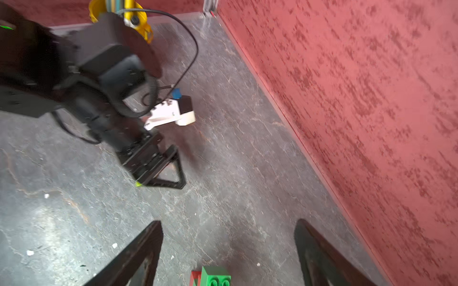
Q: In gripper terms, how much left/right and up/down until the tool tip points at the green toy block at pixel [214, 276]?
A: Shift it 1.6 centimeters to the left and 14.9 centimeters down.
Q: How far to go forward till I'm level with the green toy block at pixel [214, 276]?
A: That'd be 4.8 centimeters.
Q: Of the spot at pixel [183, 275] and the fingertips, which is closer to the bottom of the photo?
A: The spot at pixel [183, 275] is closer to the bottom edge than the fingertips.
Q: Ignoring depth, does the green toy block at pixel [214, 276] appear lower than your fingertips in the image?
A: Yes.
